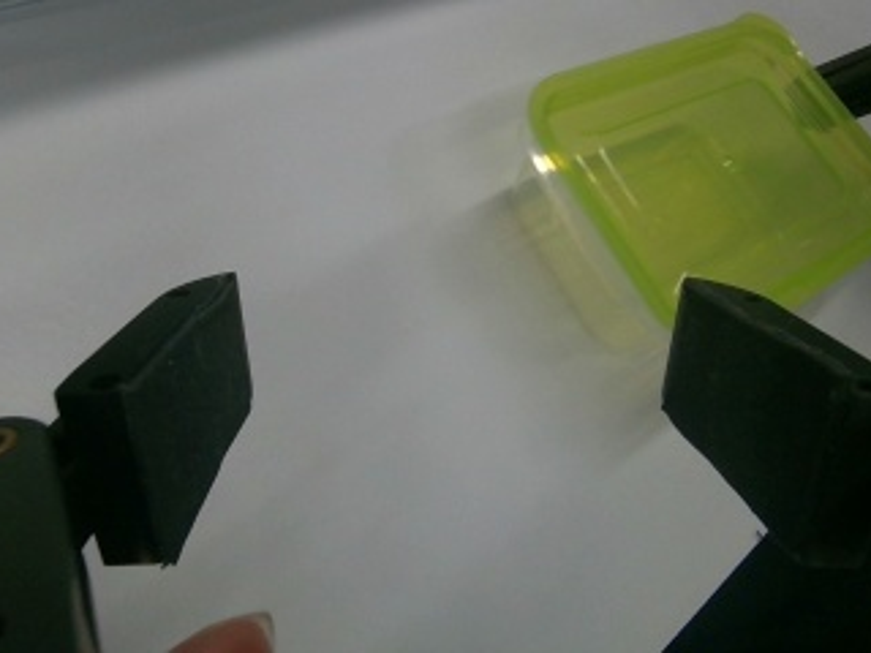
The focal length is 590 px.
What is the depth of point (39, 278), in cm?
17.9
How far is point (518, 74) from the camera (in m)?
0.27
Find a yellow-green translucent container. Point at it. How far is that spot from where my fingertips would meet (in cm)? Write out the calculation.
Where the fingertips would meet: pixel (472, 337), depth: about 11.2 cm
Yellow-green translucent container: pixel (793, 216), depth: about 23.6 cm
Forward = object depth - fingertip depth = 23.6 - 11.2 = 12.4 cm
Right of the fingertips: about 14.1 cm
Down from the fingertips: about -4.7 cm
Total distance = sqrt(forward^2 + right^2 + down^2) = sqrt(12.4^2 + 14.1^2 + (-4.7)^2) = 19.4 cm
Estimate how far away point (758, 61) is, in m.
0.25
